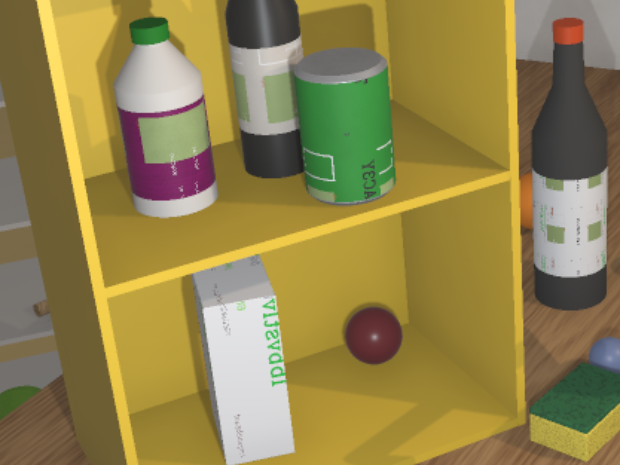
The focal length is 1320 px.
Quick one: depth of the ball at pixel (610, 355)? It's roughly 1.23 meters from the lens.
Quick one: depth of the bottle at pixel (164, 125)? It's roughly 1.03 meters from the lens.
Quick one: depth of the surface at (122, 284)? It's roughly 0.98 meters from the lens.
